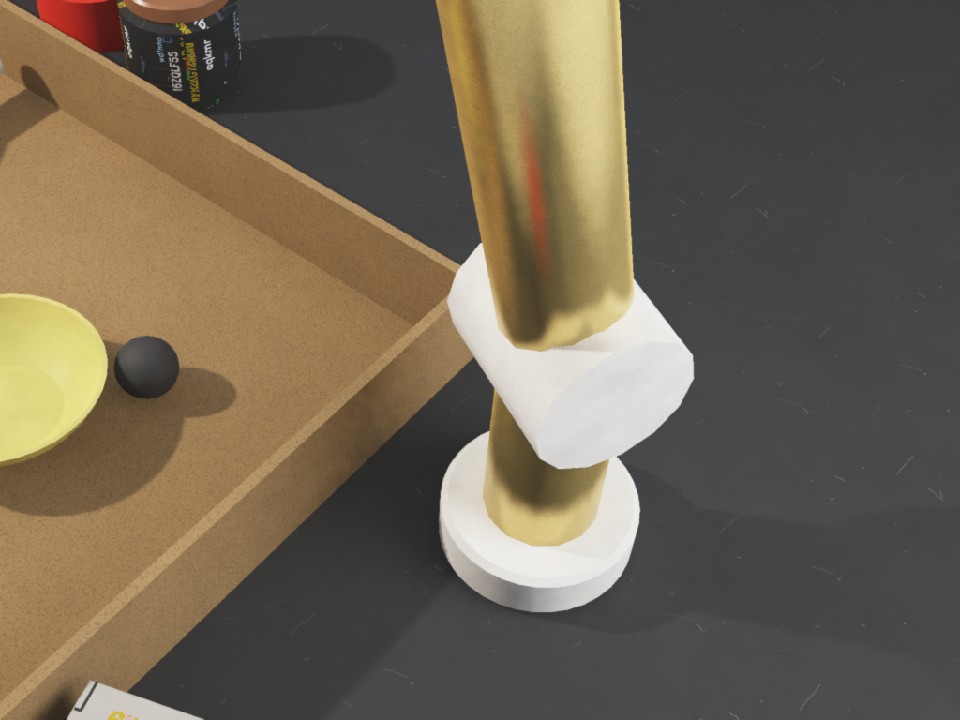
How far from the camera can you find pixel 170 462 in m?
0.83

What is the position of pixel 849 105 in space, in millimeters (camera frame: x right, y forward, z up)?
(301, 1111, 207)

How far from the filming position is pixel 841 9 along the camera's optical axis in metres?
1.20

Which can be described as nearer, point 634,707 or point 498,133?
point 498,133

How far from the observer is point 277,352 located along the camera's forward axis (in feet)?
2.94

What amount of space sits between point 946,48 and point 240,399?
695mm

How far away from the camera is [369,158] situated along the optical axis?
40.57 inches

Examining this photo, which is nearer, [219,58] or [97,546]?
[97,546]

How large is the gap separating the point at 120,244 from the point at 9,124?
0.16 metres

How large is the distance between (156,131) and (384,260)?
8.31 inches

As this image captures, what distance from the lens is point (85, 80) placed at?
991 mm

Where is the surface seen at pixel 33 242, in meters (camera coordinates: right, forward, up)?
(-0.310, 0.947, 0.082)

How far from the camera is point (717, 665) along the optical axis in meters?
0.77

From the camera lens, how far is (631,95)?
3.613 ft

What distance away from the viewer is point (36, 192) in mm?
979

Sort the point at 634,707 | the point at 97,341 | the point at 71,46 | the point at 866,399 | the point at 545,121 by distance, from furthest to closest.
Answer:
the point at 71,46
the point at 866,399
the point at 97,341
the point at 634,707
the point at 545,121

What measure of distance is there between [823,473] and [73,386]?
475 millimetres
